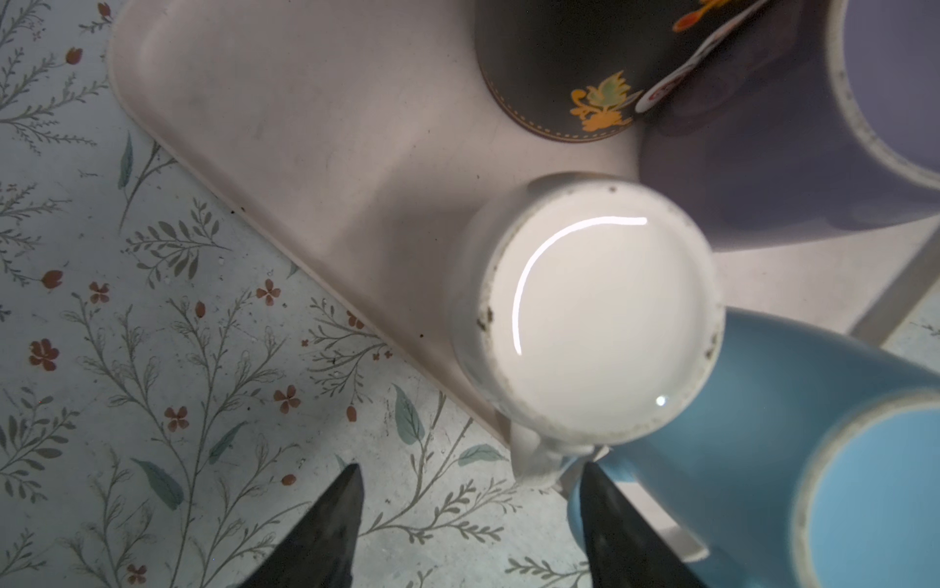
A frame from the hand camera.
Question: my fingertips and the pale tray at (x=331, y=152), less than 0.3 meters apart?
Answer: Yes

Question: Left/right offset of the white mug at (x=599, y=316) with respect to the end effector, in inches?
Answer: Right: 1.1 inches

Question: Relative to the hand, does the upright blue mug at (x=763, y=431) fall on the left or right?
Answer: Right

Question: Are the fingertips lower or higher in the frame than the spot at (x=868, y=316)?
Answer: Lower

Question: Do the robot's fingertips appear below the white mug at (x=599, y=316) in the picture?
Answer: Yes

